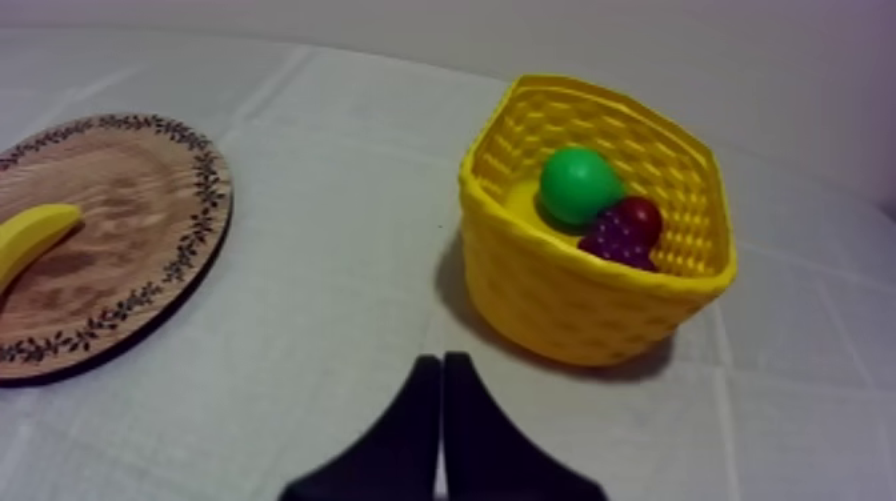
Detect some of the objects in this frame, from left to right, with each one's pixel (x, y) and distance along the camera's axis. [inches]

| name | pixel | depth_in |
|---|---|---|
| yellow toy banana | [34, 231] | 11.3 |
| round wooden plate | [154, 193] | 14.5 |
| yellow basket | [555, 300] | 11.2 |
| green toy fruit | [576, 184] | 15.9 |
| red toy fruit | [640, 213] | 15.8 |

